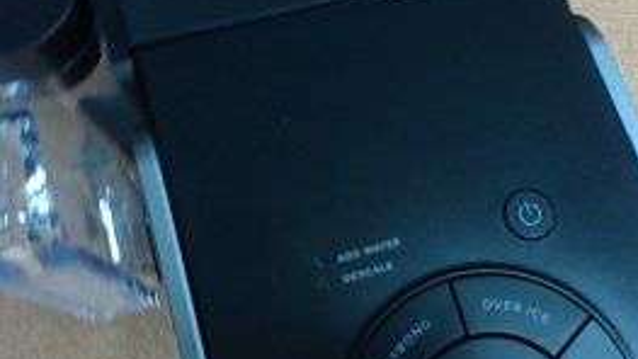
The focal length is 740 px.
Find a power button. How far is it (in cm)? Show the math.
Position in the image: (530, 212)
Opposite edges: (505, 214), (554, 214)
Size in pixels = 554 - 505 = 49 px
Physical size ≈ 1.1 cm
Depth = focal length * physical size / size in pixels = 740 * 1.1 / 49 = 16.6 cm
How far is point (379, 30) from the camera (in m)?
0.183
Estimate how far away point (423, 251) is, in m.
0.168
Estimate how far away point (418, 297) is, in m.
0.164
